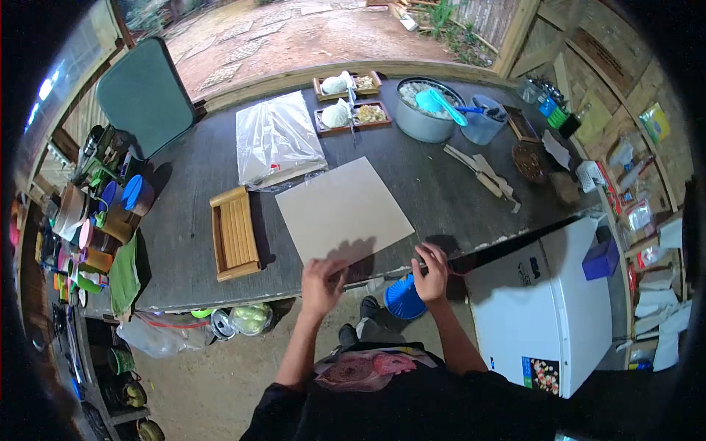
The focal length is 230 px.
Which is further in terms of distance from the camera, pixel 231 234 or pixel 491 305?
pixel 491 305

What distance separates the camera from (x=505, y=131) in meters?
0.726

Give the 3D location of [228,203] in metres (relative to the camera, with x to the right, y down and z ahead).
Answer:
(-0.372, -0.081, 0.583)

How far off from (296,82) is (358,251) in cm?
73.0

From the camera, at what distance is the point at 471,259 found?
1.142 meters

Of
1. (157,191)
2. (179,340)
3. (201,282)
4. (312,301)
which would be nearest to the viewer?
(312,301)

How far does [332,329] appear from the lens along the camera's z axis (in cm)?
137.6

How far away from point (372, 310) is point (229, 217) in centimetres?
103.3

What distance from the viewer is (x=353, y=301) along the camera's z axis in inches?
55.98

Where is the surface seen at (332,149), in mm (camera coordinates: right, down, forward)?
(-73, -245, 649)

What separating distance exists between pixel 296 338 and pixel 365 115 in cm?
68.6

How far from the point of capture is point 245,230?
559 mm

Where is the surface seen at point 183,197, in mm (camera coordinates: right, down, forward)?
(-582, -111, 594)

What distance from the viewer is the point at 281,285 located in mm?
529

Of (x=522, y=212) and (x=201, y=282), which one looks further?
(x=522, y=212)

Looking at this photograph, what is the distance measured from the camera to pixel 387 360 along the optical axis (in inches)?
14.46

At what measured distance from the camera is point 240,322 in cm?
104.8

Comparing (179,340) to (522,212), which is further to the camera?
(179,340)

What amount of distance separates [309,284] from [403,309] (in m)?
0.865

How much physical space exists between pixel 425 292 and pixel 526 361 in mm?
983

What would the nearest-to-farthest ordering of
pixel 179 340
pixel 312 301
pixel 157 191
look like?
pixel 312 301
pixel 157 191
pixel 179 340

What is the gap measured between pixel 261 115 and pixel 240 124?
0.084m

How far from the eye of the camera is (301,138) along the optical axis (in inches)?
25.53
